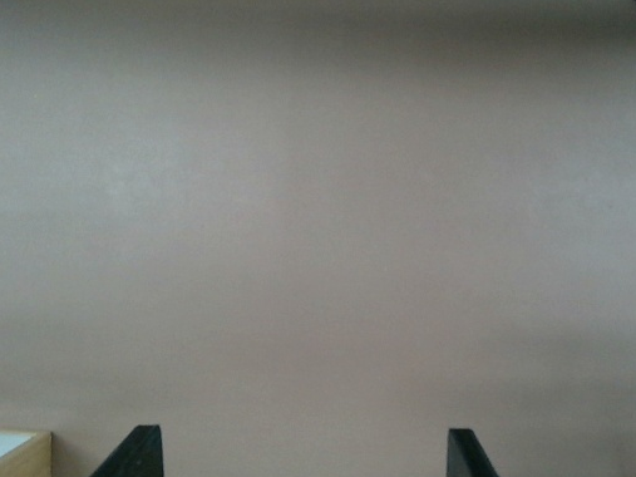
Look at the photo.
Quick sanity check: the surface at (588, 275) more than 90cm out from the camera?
No.

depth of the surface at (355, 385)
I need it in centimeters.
About 55.8cm.

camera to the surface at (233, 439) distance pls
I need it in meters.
About 0.571m.

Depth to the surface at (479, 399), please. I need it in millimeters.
About 546mm.

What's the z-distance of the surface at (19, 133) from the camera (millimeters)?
About 590mm.

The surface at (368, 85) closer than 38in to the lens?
Yes.

